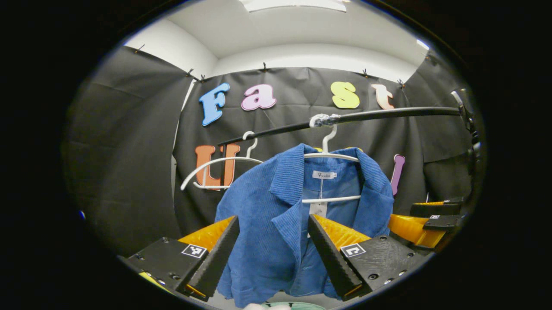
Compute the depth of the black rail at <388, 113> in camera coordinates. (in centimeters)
about 16.3 centimeters

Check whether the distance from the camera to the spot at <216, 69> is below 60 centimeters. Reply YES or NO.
NO

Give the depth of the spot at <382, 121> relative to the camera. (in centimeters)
about 60.8 centimeters

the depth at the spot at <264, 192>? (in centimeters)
about 21.9 centimeters

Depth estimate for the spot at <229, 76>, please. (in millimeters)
about 824 millimeters

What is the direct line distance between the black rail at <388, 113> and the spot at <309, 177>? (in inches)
about 7.8 inches

